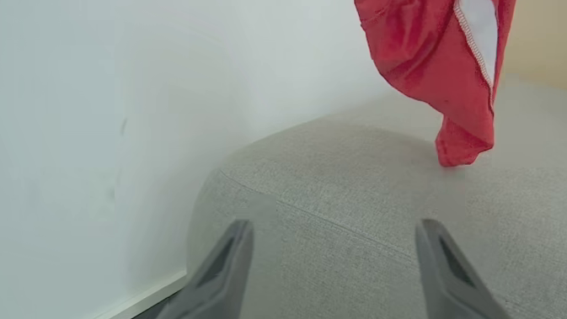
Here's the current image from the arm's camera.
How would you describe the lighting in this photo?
Bright, soft and fairly even

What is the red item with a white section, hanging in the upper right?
It is a piece of red fabric, possibly a garment.

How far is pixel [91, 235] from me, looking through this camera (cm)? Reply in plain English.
Looks like 56.0 centimetres.

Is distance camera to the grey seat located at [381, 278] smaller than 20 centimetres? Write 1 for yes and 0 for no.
0

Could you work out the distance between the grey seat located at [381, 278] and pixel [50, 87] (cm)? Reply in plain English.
approx 40.1 centimetres

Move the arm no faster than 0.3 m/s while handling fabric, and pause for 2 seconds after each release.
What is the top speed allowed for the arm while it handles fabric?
The arm may move at no more than 0.3 m/s.

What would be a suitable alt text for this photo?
A gripper's view of red fabric hanging over a grey upholstered surface beside a pale wall.

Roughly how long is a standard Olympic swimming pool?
An Olympic swimming pool is 50 metres long.

